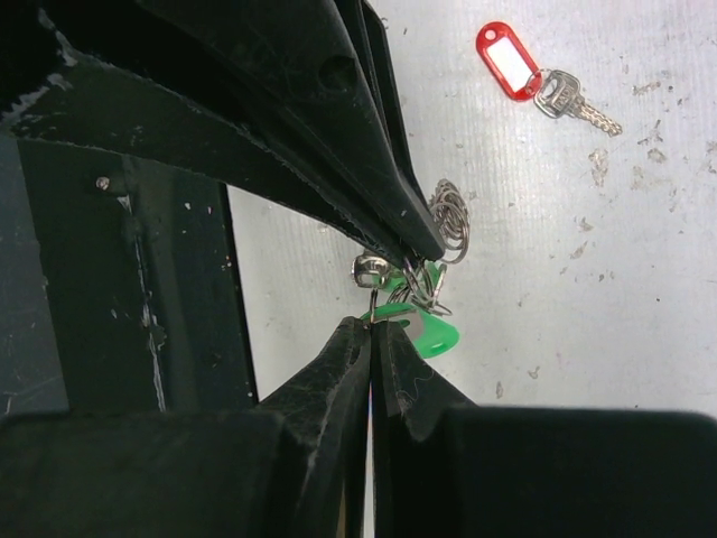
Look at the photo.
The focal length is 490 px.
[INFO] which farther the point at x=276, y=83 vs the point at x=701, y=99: point at x=701, y=99
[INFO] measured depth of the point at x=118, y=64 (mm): 76
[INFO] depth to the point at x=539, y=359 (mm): 296
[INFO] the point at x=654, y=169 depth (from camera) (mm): 273
